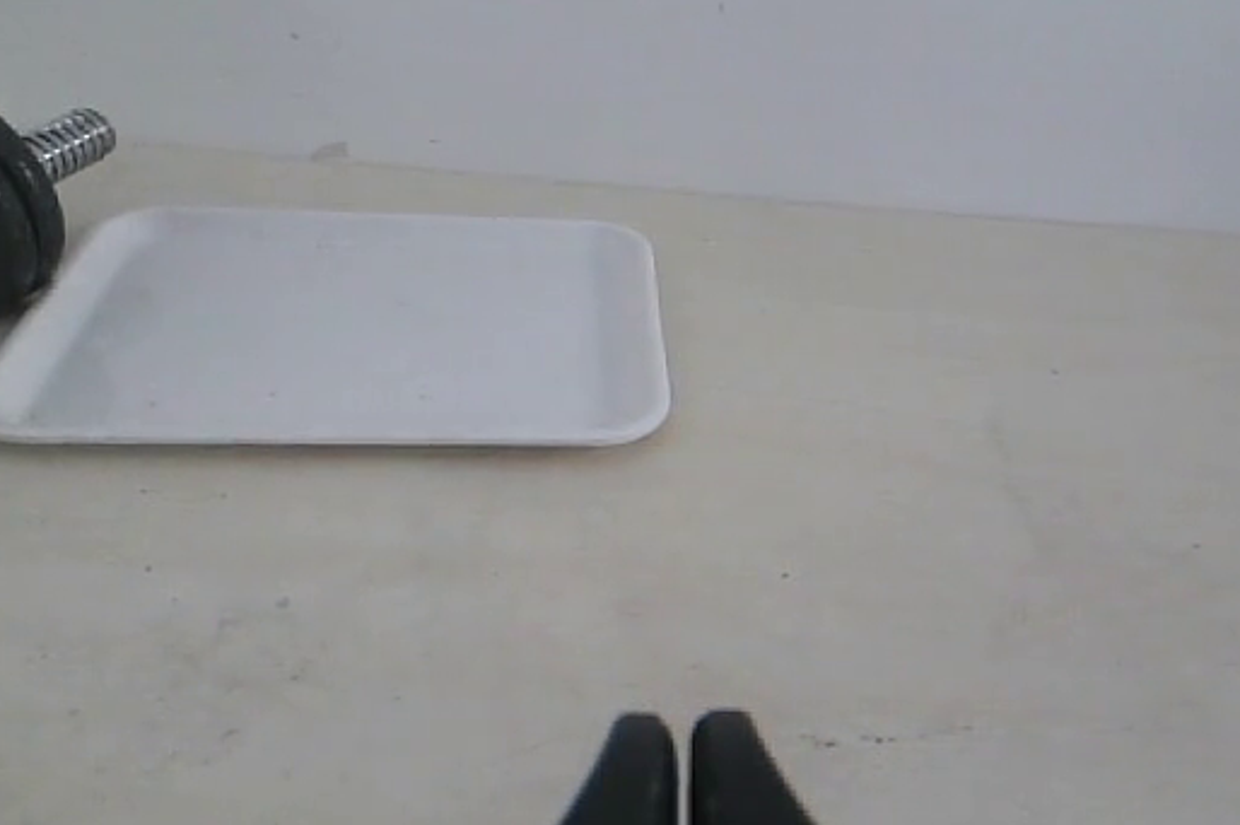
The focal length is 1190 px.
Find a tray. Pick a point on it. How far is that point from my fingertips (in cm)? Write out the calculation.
Where the fingertips would meet: pixel (691, 783), depth: about 12.0 cm
Tray: pixel (326, 324), depth: about 52.5 cm
Forward = object depth - fingertip depth = 52.5 - 12.0 = 40.5 cm
Right of the fingertips: about -16.2 cm
Down from the fingertips: about -9.5 cm
Distance = sqrt(forward^2 + right^2 + down^2) = sqrt(40.5^2 + (-16.2)^2 + (-9.5)^2) = 44.6 cm
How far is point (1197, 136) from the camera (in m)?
0.65
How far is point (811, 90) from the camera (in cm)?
64.0
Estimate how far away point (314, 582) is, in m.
0.39
